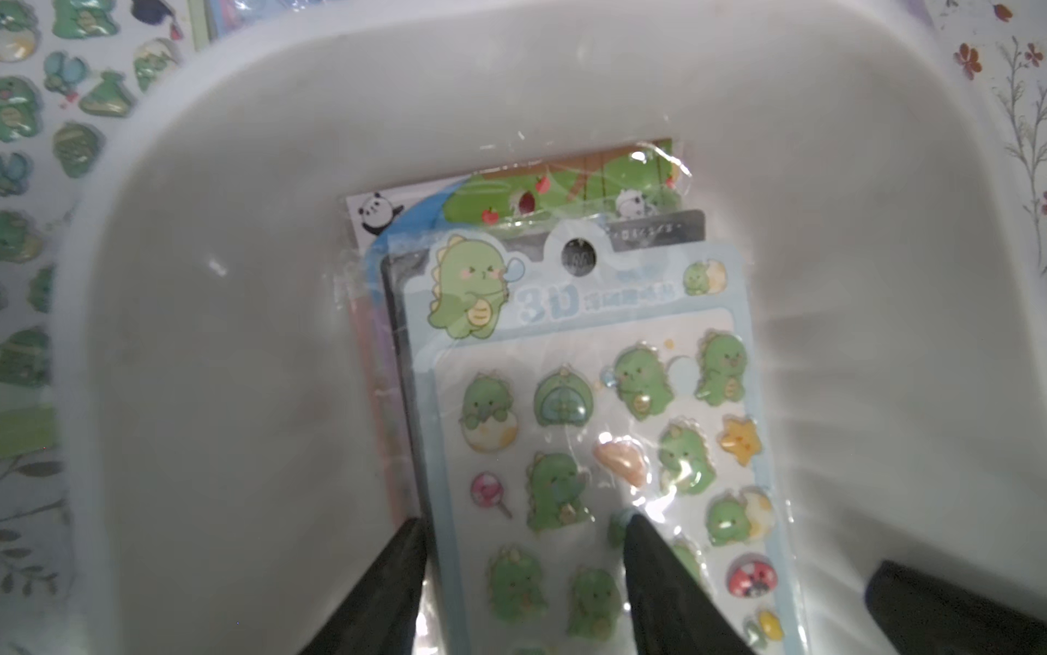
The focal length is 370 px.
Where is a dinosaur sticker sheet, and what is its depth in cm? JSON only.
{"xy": [588, 396], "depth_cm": 8.6}
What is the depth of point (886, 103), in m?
0.070
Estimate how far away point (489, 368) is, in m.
0.084
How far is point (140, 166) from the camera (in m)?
0.057
